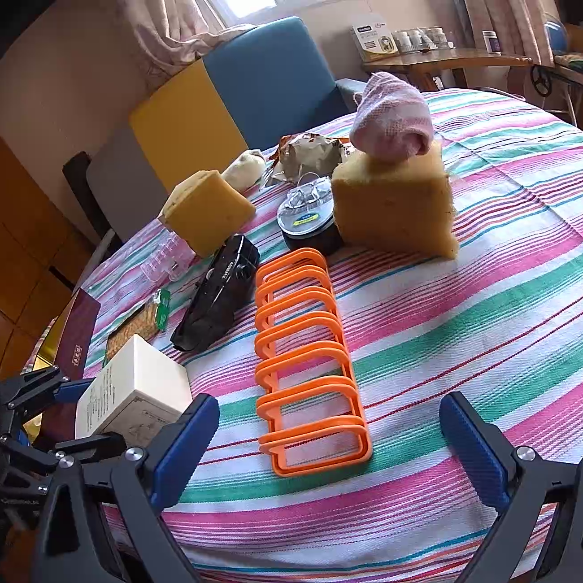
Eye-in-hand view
Pushing it away from the image centre, which direction does the striped cloth at pixel (x=557, y=318) go: left or right? Answer: Right
Which side of the image, left or right, is farther from the sponge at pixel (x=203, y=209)? Answer: Right
